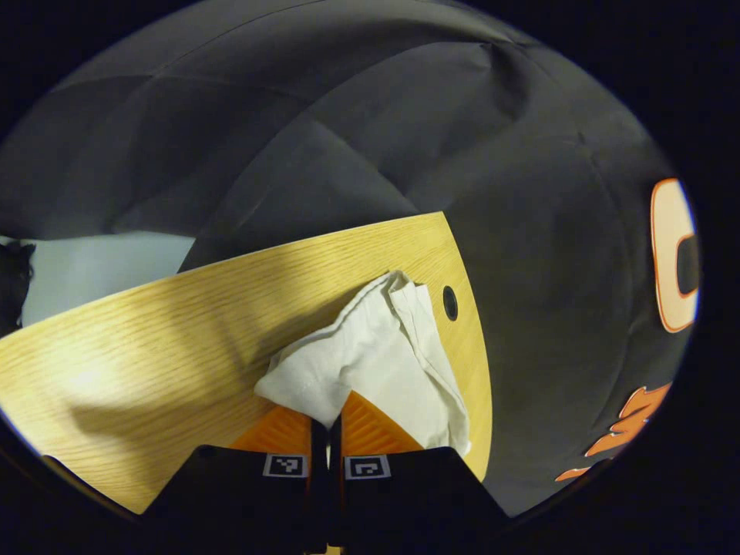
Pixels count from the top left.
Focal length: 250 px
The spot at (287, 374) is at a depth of 3.8 in.
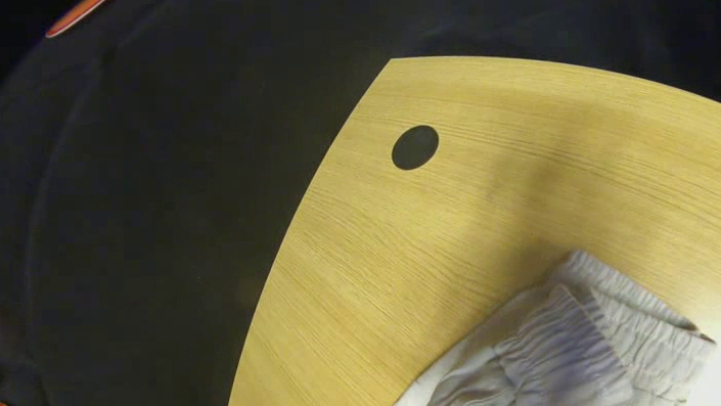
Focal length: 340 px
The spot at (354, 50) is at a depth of 15.9 in.
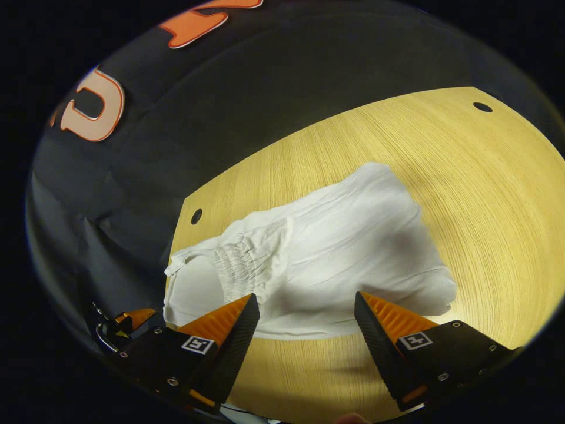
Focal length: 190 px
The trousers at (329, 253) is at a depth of 7.9 in.
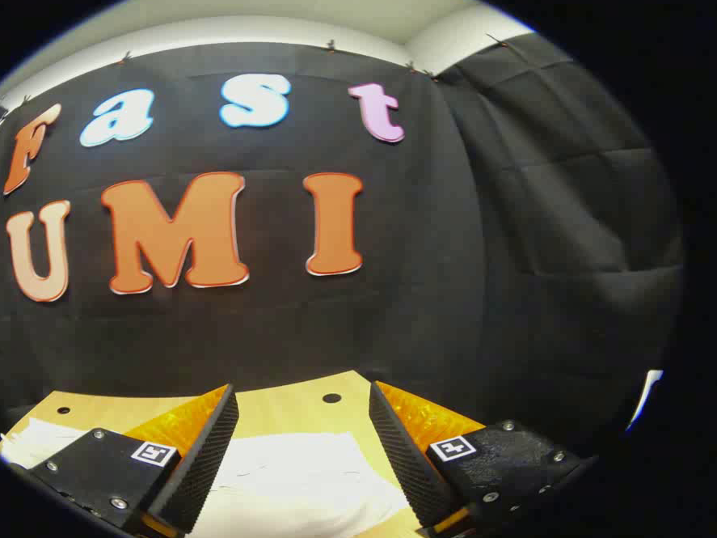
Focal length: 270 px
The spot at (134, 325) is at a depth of 18.7 in.
